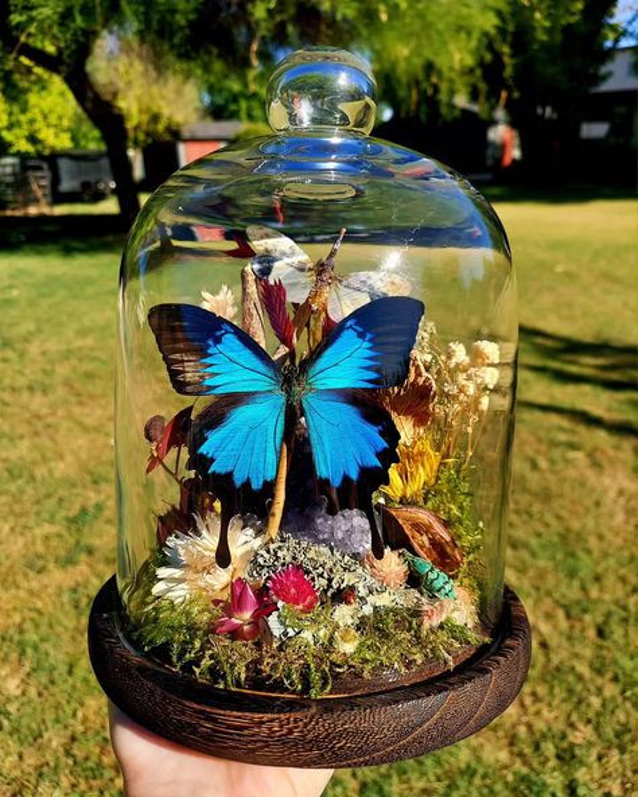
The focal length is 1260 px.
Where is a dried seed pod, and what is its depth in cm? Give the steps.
Pixel: (421, 536)
Endpoints: (381, 508), (462, 563)
Size in the image = sqrt((462 - 381)**2 + (563 - 508)**2) = 98 px
Real size ~ 3.9 cm
Depth = focal length * real size / size in the image = 1260 * 3.9 / 98 = 50.1 cm
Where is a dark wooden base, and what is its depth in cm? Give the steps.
Pixel: (303, 715)
Endpoints: (105, 691), (509, 703)
Size in the image = sqrt((509 - 105)**2 + (703 - 691)**2) = 404 px
Real size ~ 14.6 cm
Depth = focal length * real size / size in the image = 1260 * 14.6 / 404 = 45.5 cm
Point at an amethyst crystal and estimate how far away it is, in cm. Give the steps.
Pixel: (330, 528)
Endpoints: (284, 517), (369, 536)
Size in the image = sqrt((369 - 284)**2 + (536 - 517)**2) = 87 px
Real size ~ 3.5 cm
Depth = focal length * real size / size in the image = 1260 * 3.5 / 87 = 50.7 cm
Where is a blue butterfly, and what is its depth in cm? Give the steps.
Pixel: (288, 388)
Endpoints: (175, 388), (404, 377)
Size in the image = sqrt((404 - 175)**2 + (388 - 377)**2) = 229 px
Real size ~ 8.4 cm
Depth = focal length * real size / size in the image = 1260 * 8.4 / 229 = 46.2 cm
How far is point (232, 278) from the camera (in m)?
0.519
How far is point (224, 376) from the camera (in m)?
0.458
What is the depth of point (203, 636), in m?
0.482
